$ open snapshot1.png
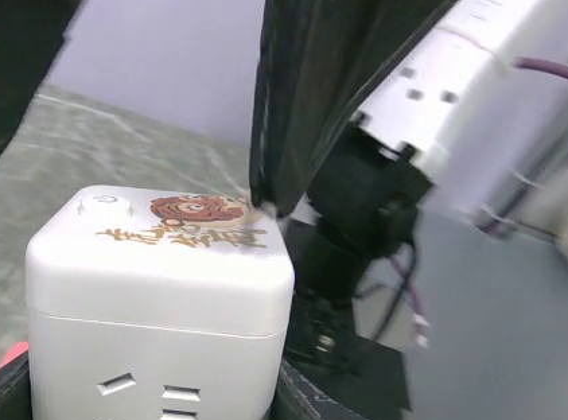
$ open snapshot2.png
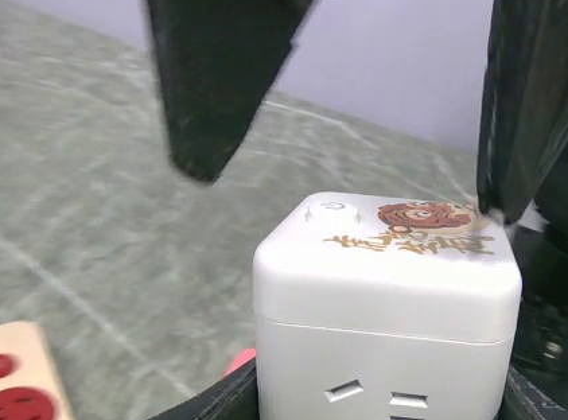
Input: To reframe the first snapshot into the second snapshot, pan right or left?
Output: Left
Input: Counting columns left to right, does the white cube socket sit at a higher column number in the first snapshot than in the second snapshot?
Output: No
